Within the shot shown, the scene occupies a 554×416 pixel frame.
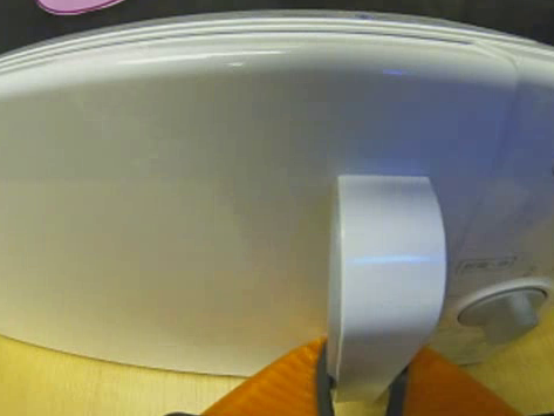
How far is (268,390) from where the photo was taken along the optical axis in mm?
104

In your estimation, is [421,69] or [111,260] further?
[111,260]

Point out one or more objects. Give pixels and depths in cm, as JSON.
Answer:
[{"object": "microwave oven", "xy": [224, 182], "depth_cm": 9.2}]

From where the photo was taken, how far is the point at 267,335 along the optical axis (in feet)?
0.490

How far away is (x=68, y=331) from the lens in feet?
0.620

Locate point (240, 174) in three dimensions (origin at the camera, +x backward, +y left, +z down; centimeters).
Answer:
(-9.0, 0.9, -0.9)

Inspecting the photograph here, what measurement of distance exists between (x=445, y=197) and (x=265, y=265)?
0.190ft

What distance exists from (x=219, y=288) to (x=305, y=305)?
0.100 ft

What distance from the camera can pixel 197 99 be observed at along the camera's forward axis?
77 mm

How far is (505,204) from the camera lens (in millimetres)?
87

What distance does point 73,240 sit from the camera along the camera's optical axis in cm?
11.9

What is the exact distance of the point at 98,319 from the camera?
0.165 metres

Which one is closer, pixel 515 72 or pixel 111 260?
pixel 515 72

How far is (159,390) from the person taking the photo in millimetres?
214

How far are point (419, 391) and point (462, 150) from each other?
8.0cm

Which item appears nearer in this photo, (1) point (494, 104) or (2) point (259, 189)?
(1) point (494, 104)

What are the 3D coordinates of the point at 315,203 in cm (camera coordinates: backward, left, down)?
(-9.3, -1.0, -0.1)

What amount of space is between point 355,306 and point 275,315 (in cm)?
6.9
